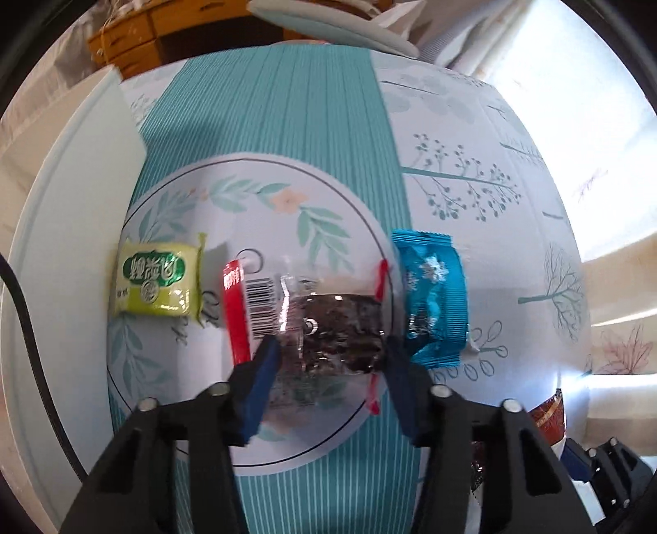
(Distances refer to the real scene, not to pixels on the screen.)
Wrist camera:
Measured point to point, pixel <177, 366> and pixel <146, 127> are 20.1 cm apart.
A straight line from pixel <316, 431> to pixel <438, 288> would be 9.5 cm long.
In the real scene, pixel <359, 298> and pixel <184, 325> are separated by 9.4 cm, point to point.
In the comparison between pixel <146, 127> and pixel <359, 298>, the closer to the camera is pixel <359, 298>.
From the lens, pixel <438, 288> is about 11.7 cm away.
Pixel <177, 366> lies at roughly 11.4 cm from the camera.
